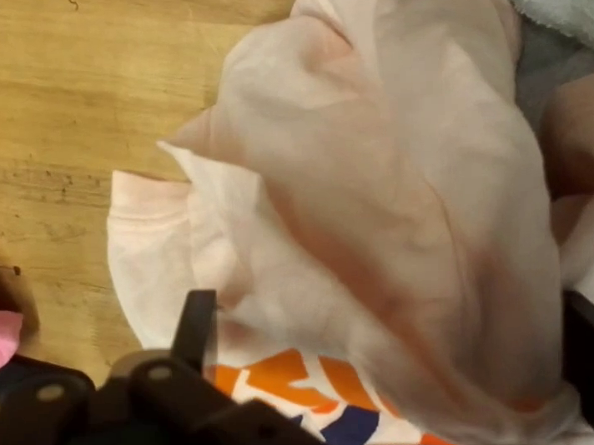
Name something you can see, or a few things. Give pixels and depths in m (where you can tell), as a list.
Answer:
- wooden table (14, 98): 0.306 m
- peach shirt (374, 173)

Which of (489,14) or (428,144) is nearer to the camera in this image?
(428,144)

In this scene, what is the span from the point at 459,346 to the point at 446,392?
0.038 feet

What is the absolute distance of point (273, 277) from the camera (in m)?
0.157

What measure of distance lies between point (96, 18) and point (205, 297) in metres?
0.182

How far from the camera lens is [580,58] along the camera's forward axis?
0.204m

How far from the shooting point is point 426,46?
0.528 feet

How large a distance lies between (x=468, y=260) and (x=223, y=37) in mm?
161

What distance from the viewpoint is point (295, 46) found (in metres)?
0.200

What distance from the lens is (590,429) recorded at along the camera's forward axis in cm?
14.2

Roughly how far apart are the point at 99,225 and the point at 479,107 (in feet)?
0.773

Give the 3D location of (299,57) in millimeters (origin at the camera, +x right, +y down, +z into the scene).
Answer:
(1, -53, 197)

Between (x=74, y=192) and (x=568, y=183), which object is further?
(x=74, y=192)

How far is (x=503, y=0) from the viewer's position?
0.650 ft

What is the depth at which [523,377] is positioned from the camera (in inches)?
5.59

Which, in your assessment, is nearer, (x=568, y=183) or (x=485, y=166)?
(x=485, y=166)

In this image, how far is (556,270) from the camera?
14.3cm

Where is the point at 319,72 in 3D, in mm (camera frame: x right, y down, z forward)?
(7, -47, 192)
